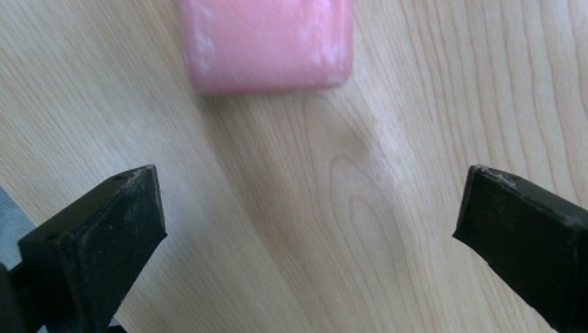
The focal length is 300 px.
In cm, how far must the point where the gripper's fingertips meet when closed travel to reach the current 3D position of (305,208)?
2.2

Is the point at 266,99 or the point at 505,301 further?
the point at 505,301

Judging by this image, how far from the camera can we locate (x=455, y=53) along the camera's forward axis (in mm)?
118

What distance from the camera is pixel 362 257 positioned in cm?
13.8

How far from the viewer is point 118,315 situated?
0.448 ft

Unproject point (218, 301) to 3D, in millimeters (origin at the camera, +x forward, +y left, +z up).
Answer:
(139, 35, -63)

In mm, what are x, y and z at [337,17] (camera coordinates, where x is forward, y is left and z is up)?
(87, -13, 43)

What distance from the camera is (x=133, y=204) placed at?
7.1 cm

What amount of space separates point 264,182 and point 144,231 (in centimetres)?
5.8

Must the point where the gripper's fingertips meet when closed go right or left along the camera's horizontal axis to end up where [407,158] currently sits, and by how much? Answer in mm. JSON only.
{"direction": "right", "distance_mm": 39}

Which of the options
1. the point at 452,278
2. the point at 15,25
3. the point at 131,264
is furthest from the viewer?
the point at 452,278

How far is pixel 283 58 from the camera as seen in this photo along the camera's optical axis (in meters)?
0.087

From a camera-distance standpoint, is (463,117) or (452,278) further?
(452,278)

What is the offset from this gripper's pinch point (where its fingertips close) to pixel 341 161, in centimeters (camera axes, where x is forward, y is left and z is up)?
(1.4, -1.1, 0.8)

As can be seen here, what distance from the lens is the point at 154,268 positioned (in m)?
0.132

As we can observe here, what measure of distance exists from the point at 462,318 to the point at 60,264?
0.563 ft

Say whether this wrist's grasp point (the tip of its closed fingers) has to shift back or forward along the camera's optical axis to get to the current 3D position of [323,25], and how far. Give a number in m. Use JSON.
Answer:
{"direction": "back", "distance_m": 0.027}

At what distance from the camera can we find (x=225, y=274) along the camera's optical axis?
0.136m

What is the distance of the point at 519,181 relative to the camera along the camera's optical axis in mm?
69

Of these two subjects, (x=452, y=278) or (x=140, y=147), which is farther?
(x=452, y=278)

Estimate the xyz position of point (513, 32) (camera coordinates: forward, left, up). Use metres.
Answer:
(0.117, -0.086, 0.052)

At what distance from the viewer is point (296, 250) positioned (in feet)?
0.443

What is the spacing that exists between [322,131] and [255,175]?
1.29 inches

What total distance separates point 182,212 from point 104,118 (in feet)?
0.156

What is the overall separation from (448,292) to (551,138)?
8.4cm

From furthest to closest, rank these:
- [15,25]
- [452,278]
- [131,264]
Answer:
1. [452,278]
2. [15,25]
3. [131,264]

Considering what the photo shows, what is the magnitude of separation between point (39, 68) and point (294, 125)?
9.6cm
